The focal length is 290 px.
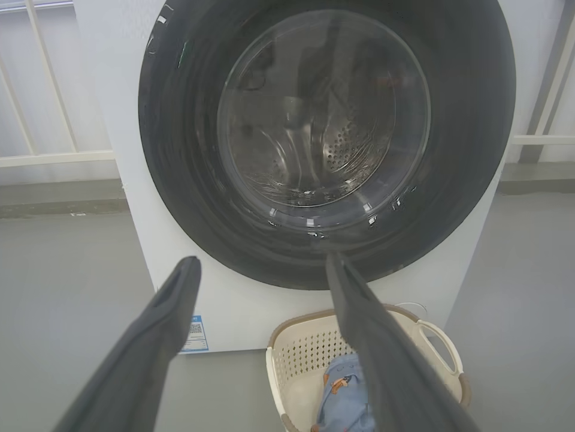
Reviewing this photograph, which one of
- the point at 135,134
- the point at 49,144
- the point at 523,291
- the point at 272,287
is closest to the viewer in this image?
the point at 135,134

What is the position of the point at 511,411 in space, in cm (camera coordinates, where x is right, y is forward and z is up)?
(39.6, 53.8, -34.6)

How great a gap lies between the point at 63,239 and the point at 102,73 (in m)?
0.94

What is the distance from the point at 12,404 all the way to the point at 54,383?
74 mm

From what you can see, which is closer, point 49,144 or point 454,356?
point 454,356

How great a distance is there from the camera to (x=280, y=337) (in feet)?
1.75

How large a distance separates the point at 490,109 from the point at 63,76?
1307mm

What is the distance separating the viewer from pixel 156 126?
357 mm

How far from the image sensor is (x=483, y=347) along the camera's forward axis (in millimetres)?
656

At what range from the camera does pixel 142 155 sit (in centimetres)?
39.9

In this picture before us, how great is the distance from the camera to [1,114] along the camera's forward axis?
3.424 ft

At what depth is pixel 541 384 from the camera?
0.58 meters

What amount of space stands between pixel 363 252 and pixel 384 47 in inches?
11.36

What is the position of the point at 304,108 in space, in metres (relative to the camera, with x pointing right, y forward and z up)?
(0.024, 0.425, 0.153)

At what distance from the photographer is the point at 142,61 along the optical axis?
0.33m

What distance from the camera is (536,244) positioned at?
0.99 metres

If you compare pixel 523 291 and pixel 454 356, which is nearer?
pixel 454 356

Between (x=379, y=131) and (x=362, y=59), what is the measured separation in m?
0.11

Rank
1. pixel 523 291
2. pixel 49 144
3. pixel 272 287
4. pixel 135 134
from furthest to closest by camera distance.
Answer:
1. pixel 49 144
2. pixel 523 291
3. pixel 272 287
4. pixel 135 134

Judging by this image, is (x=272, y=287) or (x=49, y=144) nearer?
(x=272, y=287)

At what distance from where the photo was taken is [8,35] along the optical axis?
92.6 centimetres

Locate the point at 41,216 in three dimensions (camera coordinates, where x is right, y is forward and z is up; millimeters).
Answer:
(-1031, 1173, -5)

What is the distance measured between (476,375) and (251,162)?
0.60 meters
